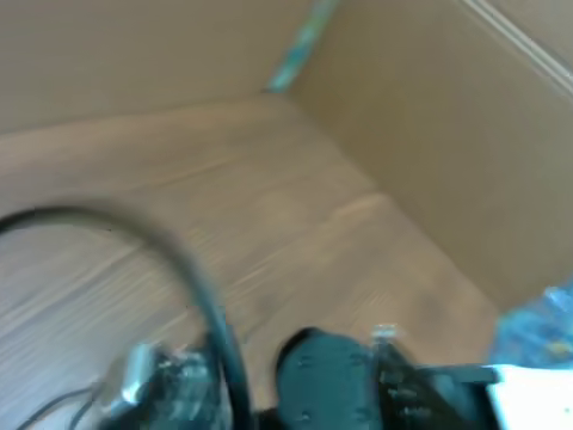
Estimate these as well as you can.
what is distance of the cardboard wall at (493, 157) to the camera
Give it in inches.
32.4 in

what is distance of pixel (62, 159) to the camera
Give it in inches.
23.4 in

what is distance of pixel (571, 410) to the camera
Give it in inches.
8.9 in

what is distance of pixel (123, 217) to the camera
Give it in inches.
22.9 in

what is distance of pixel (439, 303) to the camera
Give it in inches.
32.1 in

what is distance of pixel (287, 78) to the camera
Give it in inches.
41.6 in

